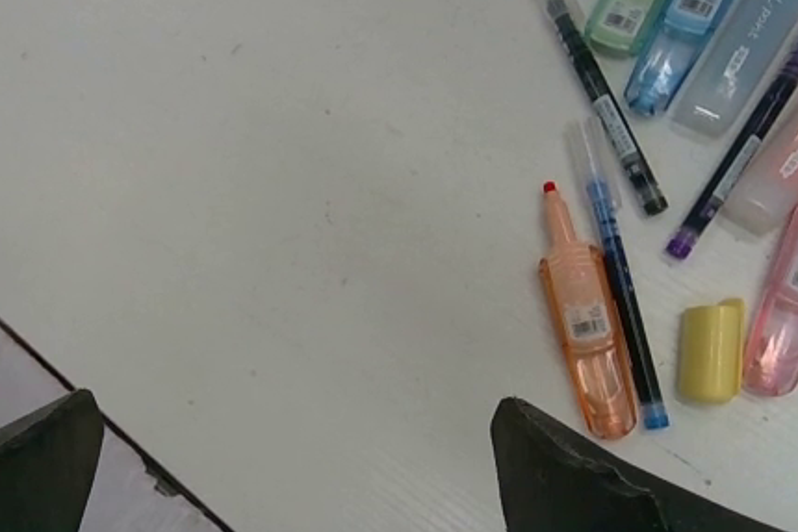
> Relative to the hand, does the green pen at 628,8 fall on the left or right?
right
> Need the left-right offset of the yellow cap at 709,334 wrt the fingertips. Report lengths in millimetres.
right: 161
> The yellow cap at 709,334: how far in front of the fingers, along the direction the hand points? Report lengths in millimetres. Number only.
104
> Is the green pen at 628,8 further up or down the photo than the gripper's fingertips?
up
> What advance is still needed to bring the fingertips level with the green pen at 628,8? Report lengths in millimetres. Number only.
234
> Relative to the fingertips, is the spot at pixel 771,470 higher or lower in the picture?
lower
